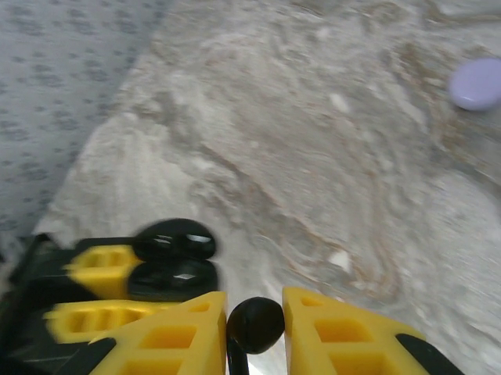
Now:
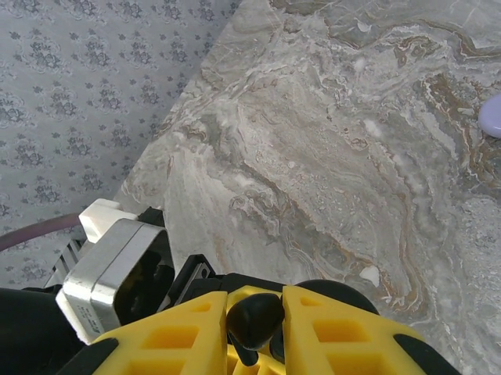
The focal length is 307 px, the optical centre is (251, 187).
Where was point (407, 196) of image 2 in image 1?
[377, 174]
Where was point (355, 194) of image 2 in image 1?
[322, 174]
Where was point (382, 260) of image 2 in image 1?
[352, 244]
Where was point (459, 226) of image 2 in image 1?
[430, 204]
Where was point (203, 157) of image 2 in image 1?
[157, 139]
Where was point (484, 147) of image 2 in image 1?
[454, 119]
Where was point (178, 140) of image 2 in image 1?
[130, 121]
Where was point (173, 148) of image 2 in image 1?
[124, 130]
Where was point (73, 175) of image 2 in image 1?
[8, 164]
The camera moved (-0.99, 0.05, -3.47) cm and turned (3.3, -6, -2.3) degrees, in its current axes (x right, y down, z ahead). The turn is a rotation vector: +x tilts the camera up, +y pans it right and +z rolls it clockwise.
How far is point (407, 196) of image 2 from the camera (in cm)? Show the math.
Match in image 1: (377, 174)
Lens distortion: small
Corrected for the turn = (377, 174) rotated by (-3.3, 6, 2.3) degrees = (416, 197)
Shift in x = 416 − 407 = 9 px, too small to triangulate
Depth ≈ 32.7 cm
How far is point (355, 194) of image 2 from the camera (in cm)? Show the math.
Match in image 1: (322, 174)
Lens distortion: small
Corrected for the turn = (322, 174) rotated by (-3.3, 6, 2.3) degrees = (357, 195)
Shift in x = 357 − 355 = 2 px, too small to triangulate
Depth ≈ 36.0 cm
